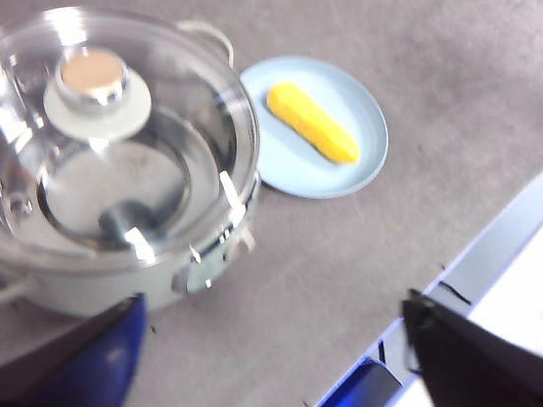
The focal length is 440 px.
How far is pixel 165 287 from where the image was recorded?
0.352m

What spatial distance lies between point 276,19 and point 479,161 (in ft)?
1.110

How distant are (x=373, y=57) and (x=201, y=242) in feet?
1.418

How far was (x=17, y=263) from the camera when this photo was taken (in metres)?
0.292

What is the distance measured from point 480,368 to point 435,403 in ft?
0.084

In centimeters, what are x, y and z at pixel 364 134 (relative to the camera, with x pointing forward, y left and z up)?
(55.3, -11.5, 8.6)

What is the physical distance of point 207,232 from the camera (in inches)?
12.93

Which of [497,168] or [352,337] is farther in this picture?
[497,168]

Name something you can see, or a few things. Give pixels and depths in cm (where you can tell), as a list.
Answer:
- light-blue plate [361,160]: 53.6 cm
- yellow corn [312,122]: 51.9 cm
- glass lid [103,138]
- sage-green steamer [73,285]: 30.9 cm

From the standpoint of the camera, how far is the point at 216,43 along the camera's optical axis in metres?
0.477

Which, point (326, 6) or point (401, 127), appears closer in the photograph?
point (401, 127)

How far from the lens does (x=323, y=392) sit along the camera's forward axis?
417 mm

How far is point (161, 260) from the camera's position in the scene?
0.310 metres

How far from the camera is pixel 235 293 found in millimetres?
446

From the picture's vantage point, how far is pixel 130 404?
38.5 centimetres

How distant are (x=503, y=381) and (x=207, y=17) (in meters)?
0.613

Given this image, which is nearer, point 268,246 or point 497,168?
point 268,246

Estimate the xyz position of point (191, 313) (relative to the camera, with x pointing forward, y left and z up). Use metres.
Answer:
(0.429, 0.078, -0.107)
